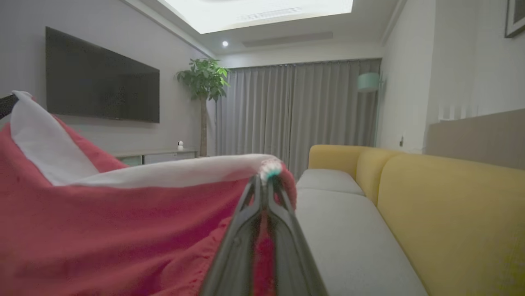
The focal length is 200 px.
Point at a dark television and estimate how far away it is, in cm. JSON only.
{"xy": [102, 86], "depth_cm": 201.6}
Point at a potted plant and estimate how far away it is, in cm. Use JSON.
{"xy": [203, 82], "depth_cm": 321.7}
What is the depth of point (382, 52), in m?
3.130
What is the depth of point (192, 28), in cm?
301.1
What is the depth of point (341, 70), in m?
3.384
